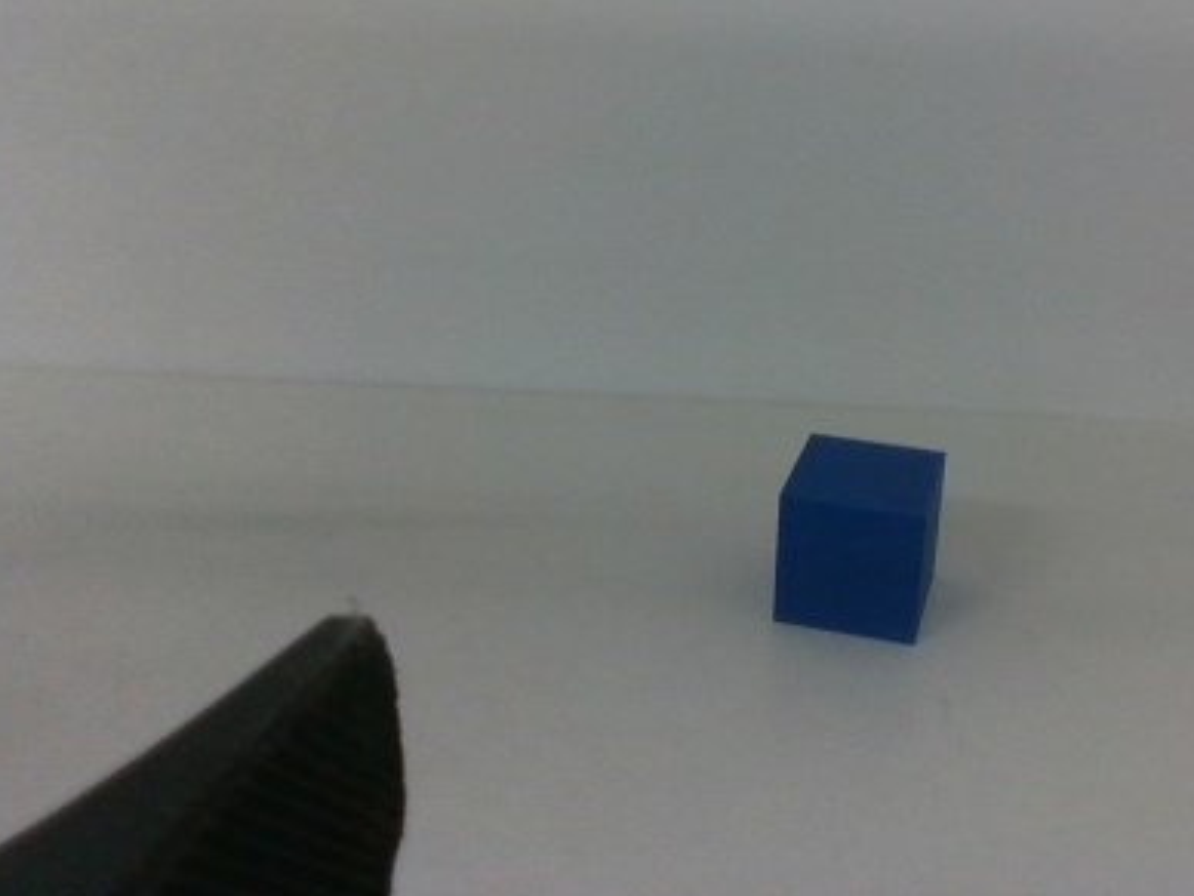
The span of the blue cube from edge to edge is 0.054 metres.
The distance from the camera to the blue cube is 0.461 metres.
